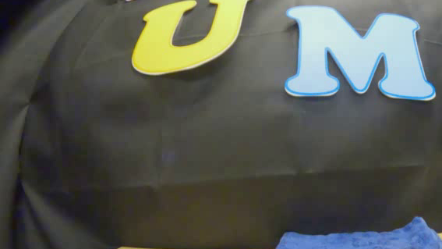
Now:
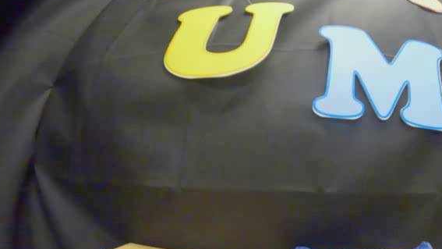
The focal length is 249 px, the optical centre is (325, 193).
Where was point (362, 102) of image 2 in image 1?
[336, 78]
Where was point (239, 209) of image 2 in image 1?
[222, 200]
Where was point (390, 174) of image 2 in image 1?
[373, 149]
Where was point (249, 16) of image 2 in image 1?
[214, 6]
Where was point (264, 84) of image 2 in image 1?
[234, 71]
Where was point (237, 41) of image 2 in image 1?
[203, 32]
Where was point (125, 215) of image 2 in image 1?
[112, 219]
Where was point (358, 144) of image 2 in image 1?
[337, 121]
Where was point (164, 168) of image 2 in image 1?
[143, 167]
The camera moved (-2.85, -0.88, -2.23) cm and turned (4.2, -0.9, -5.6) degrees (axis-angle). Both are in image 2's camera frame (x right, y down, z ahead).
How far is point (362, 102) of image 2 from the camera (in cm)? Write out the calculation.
Same point in image 1: (336, 78)
Lens distortion: too large to triangulate
Estimated depth ~ 56.8 cm
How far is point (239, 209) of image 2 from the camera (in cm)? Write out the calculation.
Same point in image 1: (222, 200)
Lens distortion: too large to triangulate
Estimated depth ~ 55.3 cm
